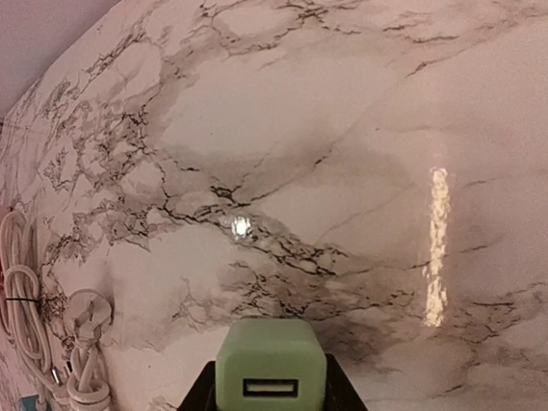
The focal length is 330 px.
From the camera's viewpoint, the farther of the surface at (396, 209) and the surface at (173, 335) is the surface at (173, 335).
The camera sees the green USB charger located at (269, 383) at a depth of 7.2 cm.
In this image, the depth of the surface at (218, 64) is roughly 16.4 cm.
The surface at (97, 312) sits 18.5 cm from the camera.
